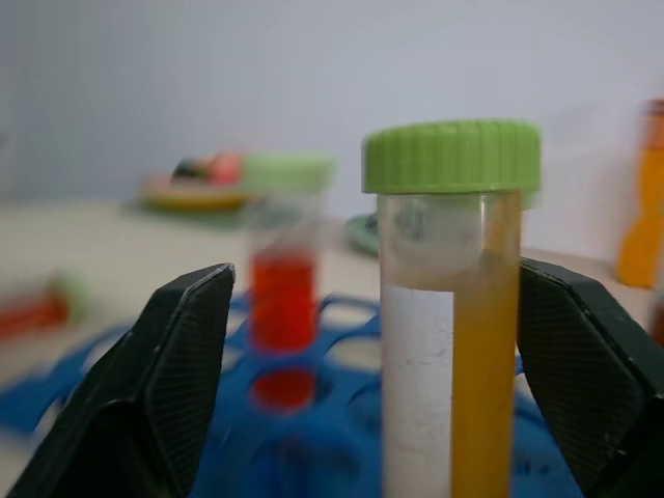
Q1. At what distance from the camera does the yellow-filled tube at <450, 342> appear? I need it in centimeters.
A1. 7.1 centimeters

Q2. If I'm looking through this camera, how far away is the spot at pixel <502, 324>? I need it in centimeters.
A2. 7.1 centimeters

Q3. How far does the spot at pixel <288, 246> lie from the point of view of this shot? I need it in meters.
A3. 0.152 meters

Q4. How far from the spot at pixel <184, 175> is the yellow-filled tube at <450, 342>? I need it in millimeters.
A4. 673 millimeters

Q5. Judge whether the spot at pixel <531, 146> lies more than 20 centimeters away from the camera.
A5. nope

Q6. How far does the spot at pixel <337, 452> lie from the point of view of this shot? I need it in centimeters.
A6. 11.5 centimeters

